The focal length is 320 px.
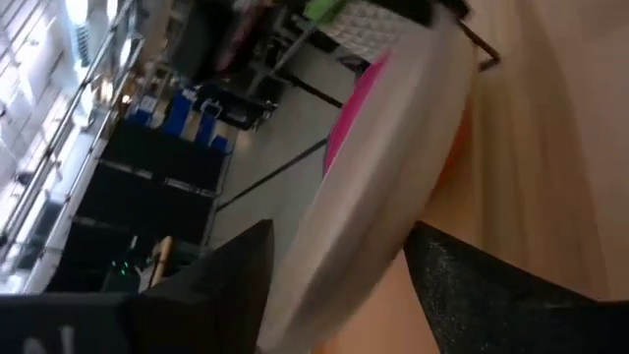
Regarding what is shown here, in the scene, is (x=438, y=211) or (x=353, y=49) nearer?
(x=438, y=211)

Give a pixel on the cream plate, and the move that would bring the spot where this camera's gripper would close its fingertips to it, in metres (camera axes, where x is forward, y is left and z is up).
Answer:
(378, 187), offset (-0.014, -0.008, 0.017)

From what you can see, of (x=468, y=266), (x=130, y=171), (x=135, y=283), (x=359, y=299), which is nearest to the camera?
(x=468, y=266)

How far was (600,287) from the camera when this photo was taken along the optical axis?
8.32 inches

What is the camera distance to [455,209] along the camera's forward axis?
10.88 inches

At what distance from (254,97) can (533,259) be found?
136.45 inches

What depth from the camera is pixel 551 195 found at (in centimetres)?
25.5

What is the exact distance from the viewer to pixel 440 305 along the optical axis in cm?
8.2

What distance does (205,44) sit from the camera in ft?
0.479

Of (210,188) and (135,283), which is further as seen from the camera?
(210,188)

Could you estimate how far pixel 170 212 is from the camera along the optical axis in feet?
10.904

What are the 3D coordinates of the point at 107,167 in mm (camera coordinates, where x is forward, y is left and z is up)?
(3224, 2137, 122)

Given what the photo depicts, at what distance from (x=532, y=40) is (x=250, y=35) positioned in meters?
0.303

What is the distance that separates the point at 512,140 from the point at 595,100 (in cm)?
6.6

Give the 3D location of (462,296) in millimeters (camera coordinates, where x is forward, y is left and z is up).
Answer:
(72, -33, -27)

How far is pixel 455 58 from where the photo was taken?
10.8 centimetres

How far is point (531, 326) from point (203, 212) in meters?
3.661

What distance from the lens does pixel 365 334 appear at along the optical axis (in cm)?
31.9
